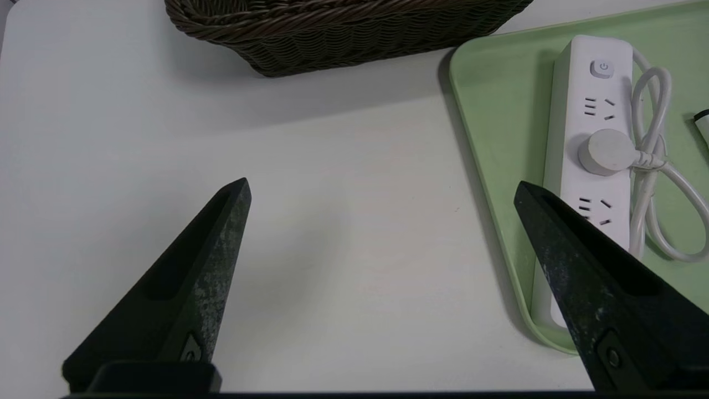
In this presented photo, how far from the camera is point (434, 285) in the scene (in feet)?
0.880

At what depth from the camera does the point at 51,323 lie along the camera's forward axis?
0.272 meters

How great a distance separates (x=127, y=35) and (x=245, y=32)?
0.215 meters

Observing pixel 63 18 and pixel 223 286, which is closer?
pixel 223 286

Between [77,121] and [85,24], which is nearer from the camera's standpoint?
[77,121]

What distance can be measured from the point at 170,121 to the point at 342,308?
228 millimetres

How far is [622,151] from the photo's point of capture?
0.799ft

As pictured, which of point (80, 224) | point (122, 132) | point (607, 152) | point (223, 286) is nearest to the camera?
point (223, 286)

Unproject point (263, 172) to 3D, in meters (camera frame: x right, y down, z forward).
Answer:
(-0.077, -0.025, 0.303)

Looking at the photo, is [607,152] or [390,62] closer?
[607,152]

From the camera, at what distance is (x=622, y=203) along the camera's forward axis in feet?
0.809

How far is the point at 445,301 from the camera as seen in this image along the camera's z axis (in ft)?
0.865

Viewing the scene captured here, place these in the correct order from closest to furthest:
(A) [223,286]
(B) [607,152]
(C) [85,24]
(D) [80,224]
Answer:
1. (A) [223,286]
2. (B) [607,152]
3. (D) [80,224]
4. (C) [85,24]

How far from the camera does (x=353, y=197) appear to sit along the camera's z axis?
0.961 feet

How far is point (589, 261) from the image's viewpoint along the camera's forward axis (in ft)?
0.273

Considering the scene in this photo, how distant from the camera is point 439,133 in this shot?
30.8 centimetres

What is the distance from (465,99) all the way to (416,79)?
0.155ft

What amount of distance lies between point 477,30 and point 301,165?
191mm

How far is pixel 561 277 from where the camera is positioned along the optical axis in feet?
0.314

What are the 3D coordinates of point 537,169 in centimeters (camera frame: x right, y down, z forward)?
(15.0, -2.7, 29.1)

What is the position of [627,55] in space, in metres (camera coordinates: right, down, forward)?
(0.221, -0.118, 0.285)

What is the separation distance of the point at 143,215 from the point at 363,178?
0.609 ft

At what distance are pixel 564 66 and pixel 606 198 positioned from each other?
120 mm
